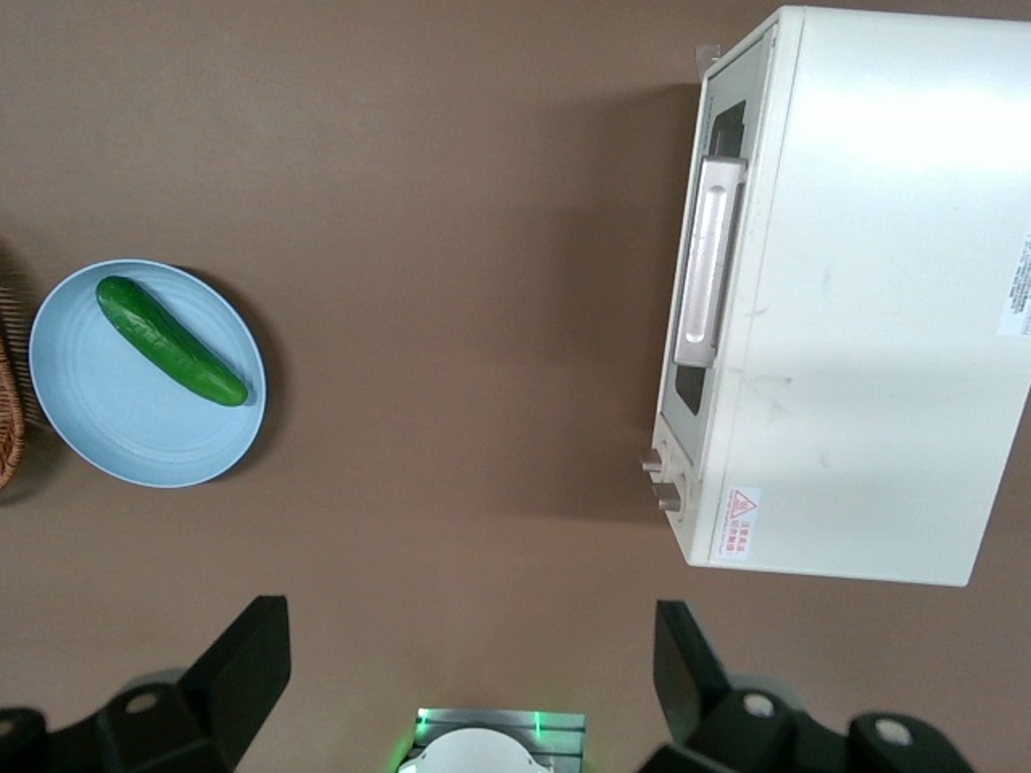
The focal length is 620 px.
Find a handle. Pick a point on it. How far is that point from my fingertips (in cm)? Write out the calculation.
Where the fingertips would meet: at (483, 600), depth ≈ 15.5 cm
Handle: at (720, 177), depth ≈ 38.3 cm
Ahead = object depth - fingertip depth = 38.3 - 15.5 = 22.8 cm
Right of the fingertips ≈ 13.2 cm
Down from the fingertips ≈ -18.3 cm
Total distance = √(ahead² + right² + down²) = √(22.8² + 13.2² + (-18.3)²) = 32.1 cm
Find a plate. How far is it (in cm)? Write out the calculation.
Position in the image: (134, 422)
Edge pixels: (59, 285), (236, 461)
Size in pixels = √((236 - 59)² + (461 - 285)²) = 250 px
True size ≈ 22.6 cm
Distance from the camera = focal length · true size / size in pixels = 620 · 22.6 / 250 = 56.0 cm
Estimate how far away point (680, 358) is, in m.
0.414
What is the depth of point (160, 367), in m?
0.569
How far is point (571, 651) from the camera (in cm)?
70.0
